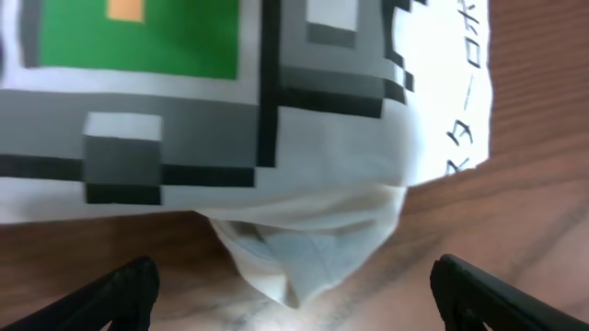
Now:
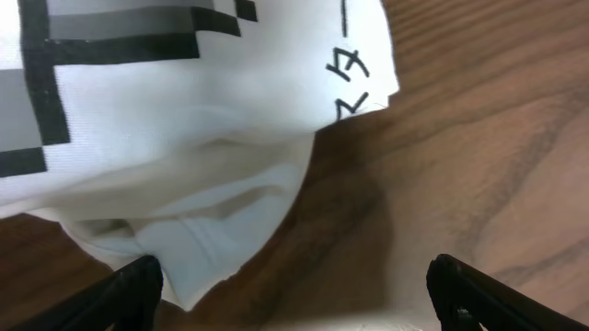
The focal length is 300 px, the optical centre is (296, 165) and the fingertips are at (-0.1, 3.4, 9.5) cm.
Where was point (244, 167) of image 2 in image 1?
[369, 201]
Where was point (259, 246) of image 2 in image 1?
[360, 262]
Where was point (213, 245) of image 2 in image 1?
[329, 257]
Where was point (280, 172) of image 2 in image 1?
[390, 208]
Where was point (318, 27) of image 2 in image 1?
[450, 102]
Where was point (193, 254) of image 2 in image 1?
[313, 262]
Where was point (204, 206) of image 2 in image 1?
[330, 227]
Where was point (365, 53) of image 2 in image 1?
[473, 127]
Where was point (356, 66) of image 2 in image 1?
[466, 135]
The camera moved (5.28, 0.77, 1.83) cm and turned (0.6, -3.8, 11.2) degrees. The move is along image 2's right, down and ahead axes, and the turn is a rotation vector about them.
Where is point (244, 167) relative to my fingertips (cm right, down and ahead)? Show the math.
In image 1: (369, 201)
Lens distortion: small
Corrected for the turn = (369, 201) rotated by (-0.6, 3.8, -11.2) degrees = (397, 188)
Parallax in x = 397 - 244 = 153 px
Pixels from centre = 397 - 296 = 101 px
Depth = (focal length · move right - pixels from centre · move ahead) / parallax = (300 · 5.28 - 101 · 1.83) / 153 = (1584 - 184.83) / 153 = 1399.17 / 153 = 9.1 cm
Right of the camera = (x - centre x) · depth / focal length = (244 - 296) · 9.1 / 300 = -1.6 cm
Down from the camera = (y - centre y) · depth / focal length = (167 - 165) · 9.1 / 300 = 0.1 cm
From the fingertips = (right, down, depth) - fingertips = (-1.6, 0.1, 9.1) - (-0.1, 3.4, 9.5) = (-1.5, -3.3, -0.4) cm
If I closed now, would that point be between the fingertips? no
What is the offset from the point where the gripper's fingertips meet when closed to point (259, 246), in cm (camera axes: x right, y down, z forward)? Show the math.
In image 1: (360, 262)
Lens distortion: small
Corrected for the turn = (360, 262) rotated by (-0.6, 3.8, -11.2) degrees = (400, 251)
Parallax in x = 400 - 259 = 141 px
Pixels from centre = 400 - 296 = 104 px
Depth = (focal length · move right - pixels from centre · move ahead) / parallax = (300 · 5.28 - 104 · 1.83) / 141 = (1584 - 190.32) / 141 = 1393.68 / 141 = 9.9 cm
Right of the camera = (x - centre x) · depth / focal length = (259 - 296) · 9.9 / 300 = -1.2 cm
Down from the camera = (y - centre y) · depth / focal length = (246 - 165) · 9.9 / 300 = 2.7 cm
From the fingertips = (right, down, depth) - fingertips = (-1.2, 2.7, 9.9) - (-0.1, 3.4, 9.5) = (-1.1, -0.7, 0.4) cm
If I closed now, would that point be between the fingertips? maybe
